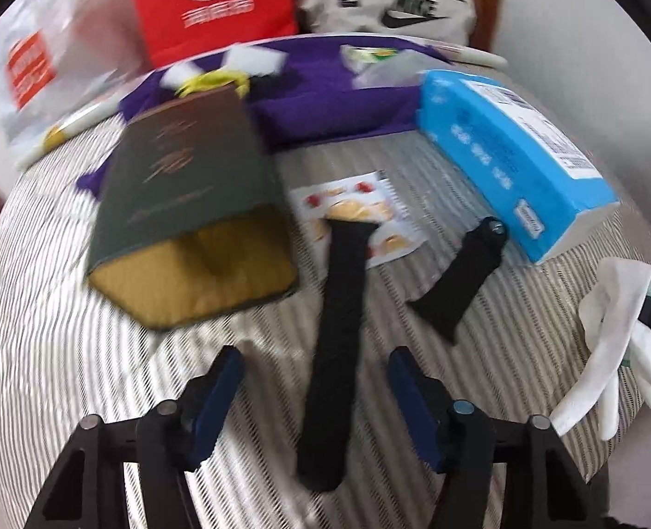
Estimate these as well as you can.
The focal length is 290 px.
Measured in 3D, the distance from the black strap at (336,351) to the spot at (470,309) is 7.4 centimetres.
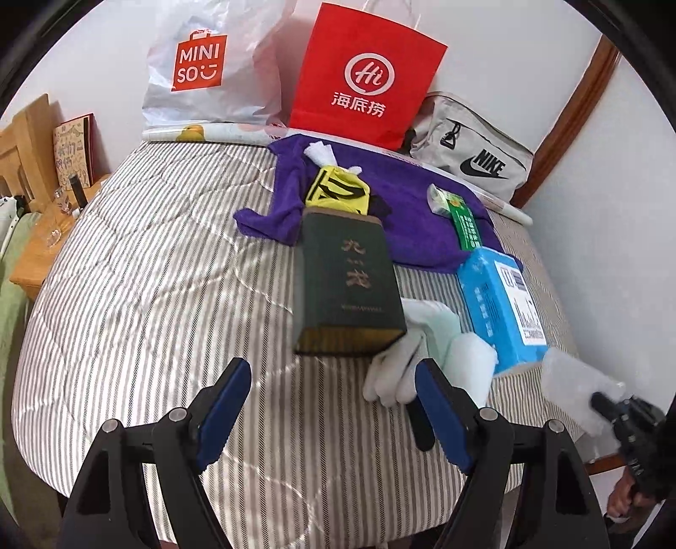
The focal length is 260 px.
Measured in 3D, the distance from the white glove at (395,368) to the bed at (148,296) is 23.2 centimetres.
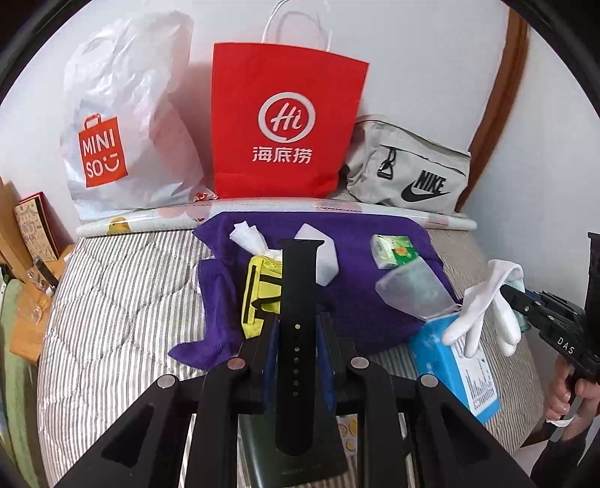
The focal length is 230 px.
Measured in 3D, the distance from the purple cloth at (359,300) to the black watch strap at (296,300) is 19.3 centimetres.
